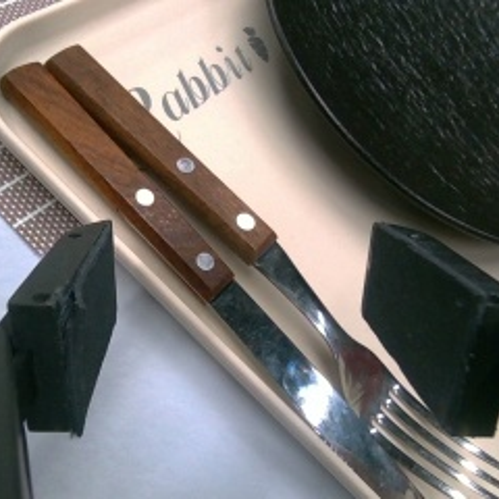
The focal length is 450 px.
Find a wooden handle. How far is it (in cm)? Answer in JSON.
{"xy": [34, 92], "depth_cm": 14.7}
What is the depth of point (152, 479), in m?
0.124
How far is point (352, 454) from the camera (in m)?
0.136
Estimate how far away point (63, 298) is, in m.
0.070
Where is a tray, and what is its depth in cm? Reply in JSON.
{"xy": [254, 129], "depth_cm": 18.6}
